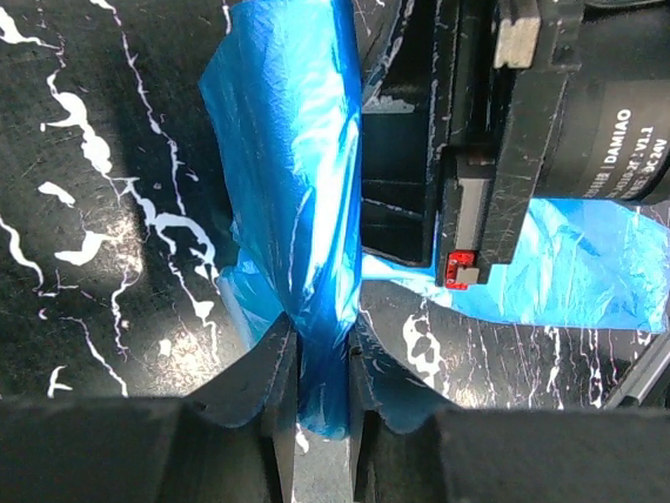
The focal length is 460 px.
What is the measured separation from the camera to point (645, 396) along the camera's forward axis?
0.481 m

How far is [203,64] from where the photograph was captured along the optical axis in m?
0.182

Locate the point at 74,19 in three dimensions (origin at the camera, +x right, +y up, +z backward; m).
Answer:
(-0.088, 0.078, -0.154)

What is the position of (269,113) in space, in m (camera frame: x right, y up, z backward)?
(-0.016, 0.035, -0.116)

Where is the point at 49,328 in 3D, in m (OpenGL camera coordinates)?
(-0.098, -0.026, -0.154)

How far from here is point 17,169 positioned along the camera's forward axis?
147 mm

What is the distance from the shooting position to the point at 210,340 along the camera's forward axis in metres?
0.190

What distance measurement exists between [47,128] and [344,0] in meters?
0.106

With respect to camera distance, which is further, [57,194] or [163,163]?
[163,163]

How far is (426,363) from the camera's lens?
0.272 m

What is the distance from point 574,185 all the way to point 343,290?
0.224 ft

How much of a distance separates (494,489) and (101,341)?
0.545 feet

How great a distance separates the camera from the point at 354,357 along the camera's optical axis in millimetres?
106

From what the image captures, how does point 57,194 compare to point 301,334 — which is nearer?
point 301,334

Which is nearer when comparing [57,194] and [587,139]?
[587,139]

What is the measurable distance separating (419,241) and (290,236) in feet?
0.184

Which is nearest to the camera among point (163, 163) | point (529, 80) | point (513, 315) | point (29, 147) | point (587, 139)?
point (529, 80)

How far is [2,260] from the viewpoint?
5.72 inches

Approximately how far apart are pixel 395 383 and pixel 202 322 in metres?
0.120

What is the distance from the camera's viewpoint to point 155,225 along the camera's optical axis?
17.4cm

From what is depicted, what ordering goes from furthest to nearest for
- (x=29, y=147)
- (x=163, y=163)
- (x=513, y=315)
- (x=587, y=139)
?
(x=513, y=315)
(x=163, y=163)
(x=29, y=147)
(x=587, y=139)

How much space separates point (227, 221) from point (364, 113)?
85 millimetres

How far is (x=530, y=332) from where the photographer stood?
1.113 ft
